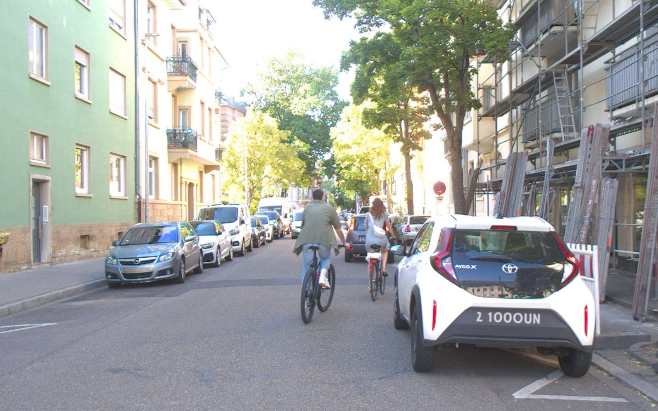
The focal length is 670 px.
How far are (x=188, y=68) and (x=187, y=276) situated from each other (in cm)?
2039

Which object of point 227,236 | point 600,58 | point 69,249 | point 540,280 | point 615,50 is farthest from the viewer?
point 227,236

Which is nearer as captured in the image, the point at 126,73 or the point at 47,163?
the point at 47,163

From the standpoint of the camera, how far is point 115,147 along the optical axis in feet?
81.7

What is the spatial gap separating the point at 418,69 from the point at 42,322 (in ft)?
42.7

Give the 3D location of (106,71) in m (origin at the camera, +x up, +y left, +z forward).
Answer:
(4.55, 7.95, 24.04)

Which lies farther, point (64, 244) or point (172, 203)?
point (172, 203)

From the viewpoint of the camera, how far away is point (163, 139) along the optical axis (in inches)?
1253

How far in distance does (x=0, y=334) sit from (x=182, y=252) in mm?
6288

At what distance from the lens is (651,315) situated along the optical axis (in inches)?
380

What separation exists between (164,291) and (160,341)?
19.4 ft

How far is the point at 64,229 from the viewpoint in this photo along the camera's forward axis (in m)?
20.1

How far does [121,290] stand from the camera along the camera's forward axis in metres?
15.0

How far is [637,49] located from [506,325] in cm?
934

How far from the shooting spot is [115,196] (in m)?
25.2

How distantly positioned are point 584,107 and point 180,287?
1148cm

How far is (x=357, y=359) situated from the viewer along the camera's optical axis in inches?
282

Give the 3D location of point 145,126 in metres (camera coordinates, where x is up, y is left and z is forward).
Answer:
(3.20, 7.82, 28.71)

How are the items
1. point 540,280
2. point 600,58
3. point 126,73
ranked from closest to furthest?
point 540,280 < point 600,58 < point 126,73

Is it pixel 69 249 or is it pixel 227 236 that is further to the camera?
pixel 227 236

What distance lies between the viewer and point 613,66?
14302 mm

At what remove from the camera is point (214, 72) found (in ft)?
129

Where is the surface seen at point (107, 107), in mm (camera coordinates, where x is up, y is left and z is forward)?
(3359, 7950, 24106)
